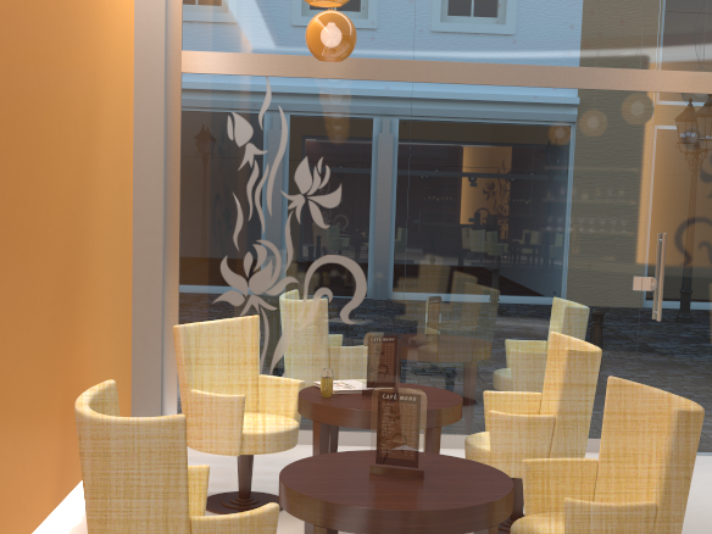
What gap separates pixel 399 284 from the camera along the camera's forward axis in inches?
292

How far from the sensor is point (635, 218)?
292 inches

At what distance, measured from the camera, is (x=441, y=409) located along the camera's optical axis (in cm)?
537

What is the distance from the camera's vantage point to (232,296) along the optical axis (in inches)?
292

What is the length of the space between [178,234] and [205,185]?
14.8 inches

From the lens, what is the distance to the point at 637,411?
4296 mm

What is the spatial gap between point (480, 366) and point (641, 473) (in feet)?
10.6

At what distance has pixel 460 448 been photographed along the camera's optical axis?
748 centimetres

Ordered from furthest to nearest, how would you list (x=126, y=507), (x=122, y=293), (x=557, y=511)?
(x=122, y=293), (x=557, y=511), (x=126, y=507)

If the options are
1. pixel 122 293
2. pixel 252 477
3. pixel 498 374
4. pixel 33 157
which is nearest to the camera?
pixel 33 157

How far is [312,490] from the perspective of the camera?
3.75 m

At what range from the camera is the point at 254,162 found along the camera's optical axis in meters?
7.36

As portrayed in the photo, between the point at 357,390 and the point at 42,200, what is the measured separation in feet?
6.16

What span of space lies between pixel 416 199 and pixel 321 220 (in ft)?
2.17

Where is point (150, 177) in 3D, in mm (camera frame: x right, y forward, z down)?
(-1364, 7272, -591)

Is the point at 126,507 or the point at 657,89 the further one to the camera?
the point at 657,89

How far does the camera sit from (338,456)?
4273 mm

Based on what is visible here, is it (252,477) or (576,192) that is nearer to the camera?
(252,477)

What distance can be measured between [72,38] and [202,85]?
177 centimetres

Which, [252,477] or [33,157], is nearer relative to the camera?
[33,157]

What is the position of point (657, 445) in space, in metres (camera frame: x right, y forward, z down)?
(1.19, 4.19, 0.70)

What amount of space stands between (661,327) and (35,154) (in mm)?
4447

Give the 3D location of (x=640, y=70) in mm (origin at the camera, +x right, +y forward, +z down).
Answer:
(1916, 7343, -1321)
